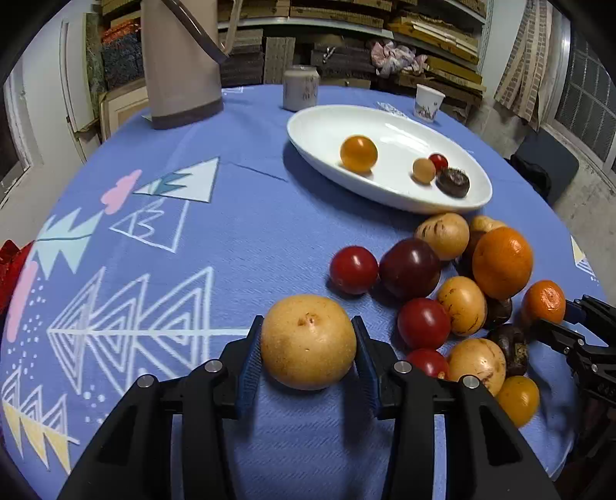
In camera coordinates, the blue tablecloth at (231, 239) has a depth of 174 mm.
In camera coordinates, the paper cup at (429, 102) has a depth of 404 mm.
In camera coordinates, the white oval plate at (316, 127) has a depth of 278 mm.
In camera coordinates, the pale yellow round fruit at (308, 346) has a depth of 88 mm.
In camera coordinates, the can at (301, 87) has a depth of 332 mm.
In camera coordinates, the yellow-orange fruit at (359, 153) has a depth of 207 mm.
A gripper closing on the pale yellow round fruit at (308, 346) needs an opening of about 42 mm.
